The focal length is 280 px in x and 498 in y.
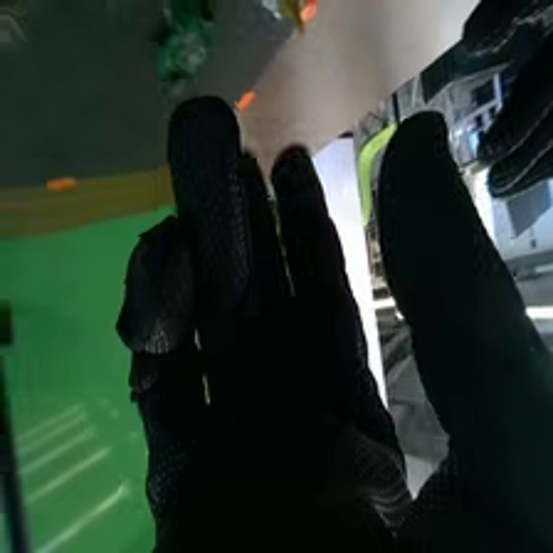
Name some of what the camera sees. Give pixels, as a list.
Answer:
- green tuft (186,43)

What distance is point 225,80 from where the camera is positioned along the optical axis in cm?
24.6
